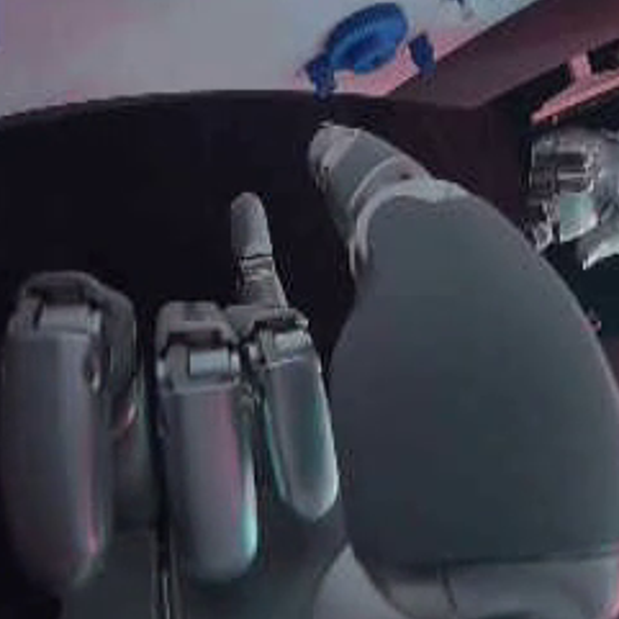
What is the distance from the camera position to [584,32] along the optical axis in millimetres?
328

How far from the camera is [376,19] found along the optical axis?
18.3cm

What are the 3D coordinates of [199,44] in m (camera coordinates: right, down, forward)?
(-0.061, -0.109, 0.157)

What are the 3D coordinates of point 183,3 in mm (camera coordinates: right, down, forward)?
(-58, -105, 123)

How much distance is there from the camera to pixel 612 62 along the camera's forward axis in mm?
1004

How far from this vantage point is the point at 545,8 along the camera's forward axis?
23.7 centimetres

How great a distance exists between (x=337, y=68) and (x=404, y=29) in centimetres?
5.2

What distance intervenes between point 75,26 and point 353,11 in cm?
15.7

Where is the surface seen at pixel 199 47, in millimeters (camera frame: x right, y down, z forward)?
(-61, -110, 159)

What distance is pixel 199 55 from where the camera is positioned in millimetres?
166

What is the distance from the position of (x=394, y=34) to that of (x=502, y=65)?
33.0 cm

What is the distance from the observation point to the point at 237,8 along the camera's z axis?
0.467ft

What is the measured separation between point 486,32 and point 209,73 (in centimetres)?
27.3

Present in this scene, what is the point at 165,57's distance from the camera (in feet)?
0.50

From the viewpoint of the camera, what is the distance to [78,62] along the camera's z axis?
12.2 centimetres

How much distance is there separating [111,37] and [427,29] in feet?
0.78

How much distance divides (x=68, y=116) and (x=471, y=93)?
23.45 inches

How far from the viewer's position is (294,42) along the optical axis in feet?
0.63
